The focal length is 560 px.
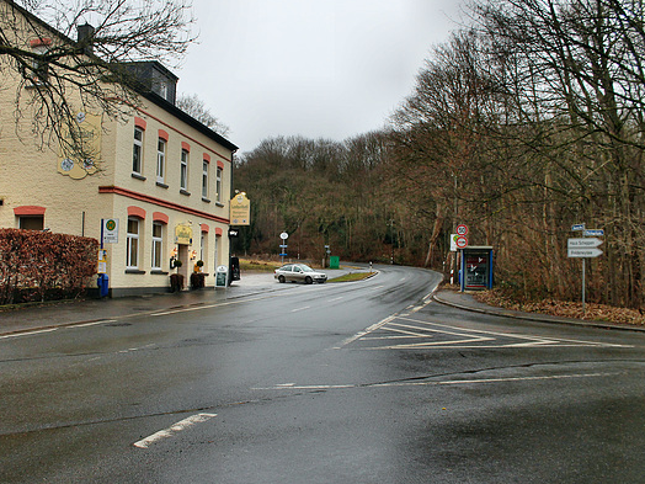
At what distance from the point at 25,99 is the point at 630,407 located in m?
22.7

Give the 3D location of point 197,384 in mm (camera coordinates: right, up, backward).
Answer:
(-1533, -1750, -6795)

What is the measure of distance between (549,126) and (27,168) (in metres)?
19.2

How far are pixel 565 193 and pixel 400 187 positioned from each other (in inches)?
677

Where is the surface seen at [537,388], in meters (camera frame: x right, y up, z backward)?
(2.69, -1.84, -7.17)

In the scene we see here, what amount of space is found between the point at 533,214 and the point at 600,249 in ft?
11.6

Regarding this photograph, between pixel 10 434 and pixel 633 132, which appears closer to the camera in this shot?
pixel 10 434

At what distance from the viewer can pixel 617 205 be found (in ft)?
61.9

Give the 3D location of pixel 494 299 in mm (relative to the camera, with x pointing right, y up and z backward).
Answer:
(7217, -2443, -23987)

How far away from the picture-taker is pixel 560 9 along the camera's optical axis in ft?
55.9

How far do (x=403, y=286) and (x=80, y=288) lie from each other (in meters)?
23.2

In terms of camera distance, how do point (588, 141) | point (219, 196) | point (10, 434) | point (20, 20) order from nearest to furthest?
1. point (10, 434)
2. point (20, 20)
3. point (588, 141)
4. point (219, 196)

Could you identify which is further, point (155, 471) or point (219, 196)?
point (219, 196)

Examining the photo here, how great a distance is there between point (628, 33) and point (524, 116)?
4462mm

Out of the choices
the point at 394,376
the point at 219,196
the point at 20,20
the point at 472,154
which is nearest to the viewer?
the point at 394,376

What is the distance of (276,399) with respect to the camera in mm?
6198

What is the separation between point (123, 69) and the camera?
12710mm

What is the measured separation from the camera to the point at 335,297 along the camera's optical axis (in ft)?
83.9

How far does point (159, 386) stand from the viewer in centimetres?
667

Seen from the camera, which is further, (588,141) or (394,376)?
(588,141)

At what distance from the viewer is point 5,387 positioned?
648 cm

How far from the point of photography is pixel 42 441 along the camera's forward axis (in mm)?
4557

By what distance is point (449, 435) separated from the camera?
507cm
